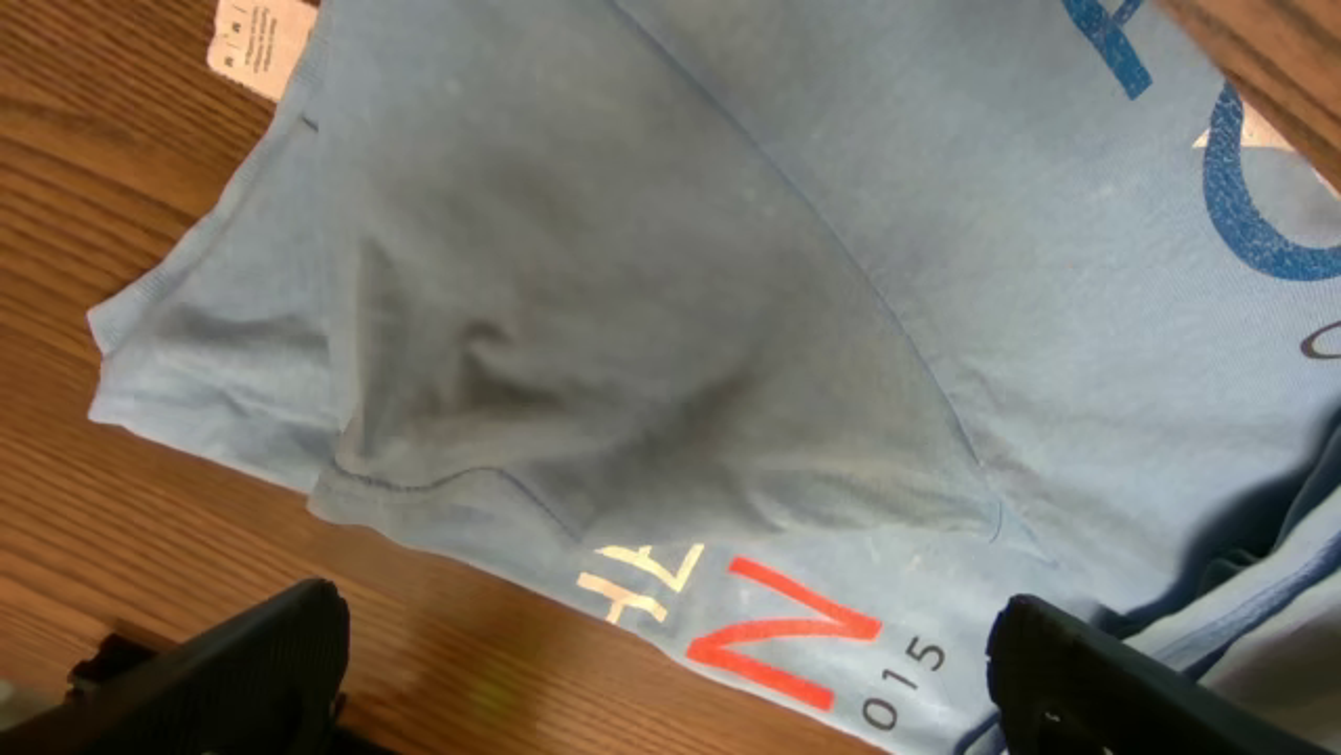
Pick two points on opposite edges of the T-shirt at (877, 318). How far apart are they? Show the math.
True size ≈ 28.3 cm
Edge pixels: (295, 79), (1270, 480)
Size in pixels = √((1270 - 295)² + (480 - 79)²) = 1054 px
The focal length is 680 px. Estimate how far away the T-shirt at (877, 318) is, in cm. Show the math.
Distance = focal length × true size / size in pixels = 680 × 28.3 / 1054 = 18.3 cm
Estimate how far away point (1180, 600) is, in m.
0.207
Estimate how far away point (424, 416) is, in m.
0.201
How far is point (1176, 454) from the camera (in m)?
0.186
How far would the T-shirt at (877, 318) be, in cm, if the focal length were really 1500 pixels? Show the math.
Distance = focal length × true size / size in pixels = 1500 × 28.3 / 1054 = 40.3 cm
